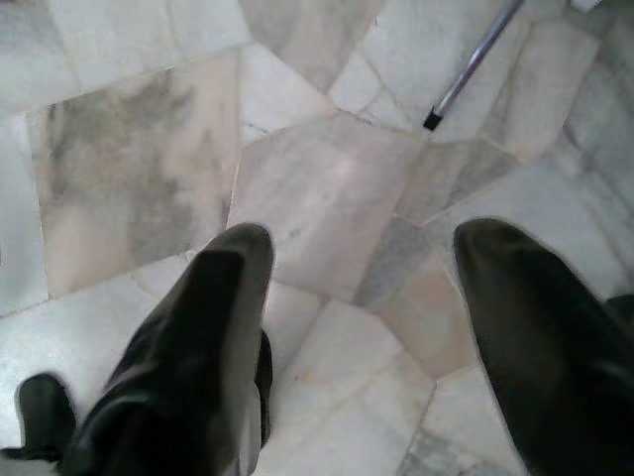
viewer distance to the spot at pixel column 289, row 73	71.3 cm
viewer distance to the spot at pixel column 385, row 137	71.7 cm
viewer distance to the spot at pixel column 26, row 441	57.9 cm
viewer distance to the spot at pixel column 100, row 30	69.3 cm
